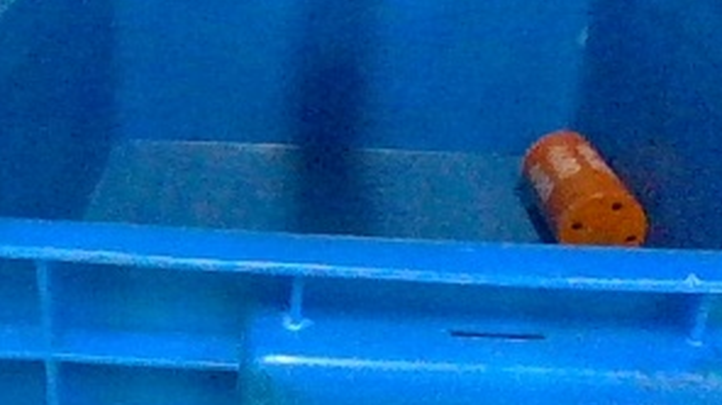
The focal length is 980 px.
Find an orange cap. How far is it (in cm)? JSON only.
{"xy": [584, 189], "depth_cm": 50.5}
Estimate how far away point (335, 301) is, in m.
0.20
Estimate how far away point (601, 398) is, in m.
0.20
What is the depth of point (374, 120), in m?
0.63
